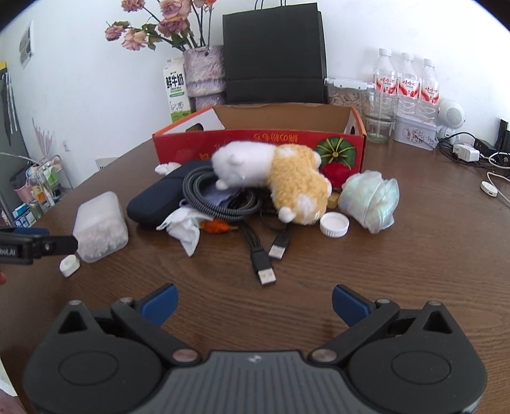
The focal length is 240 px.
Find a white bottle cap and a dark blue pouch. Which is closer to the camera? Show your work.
White bottle cap: pixel (333, 224), depth ≈ 23.1 cm
Dark blue pouch: pixel (159, 197), depth ≈ 25.9 cm
Depths: 23.1 < 25.9
Closer: white bottle cap
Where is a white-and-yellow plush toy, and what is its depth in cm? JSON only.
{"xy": [274, 171], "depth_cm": 24.1}
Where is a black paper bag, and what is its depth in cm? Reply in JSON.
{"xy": [274, 54], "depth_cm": 45.2}
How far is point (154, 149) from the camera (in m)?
0.518
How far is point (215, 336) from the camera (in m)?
0.161
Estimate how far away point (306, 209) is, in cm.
21.4
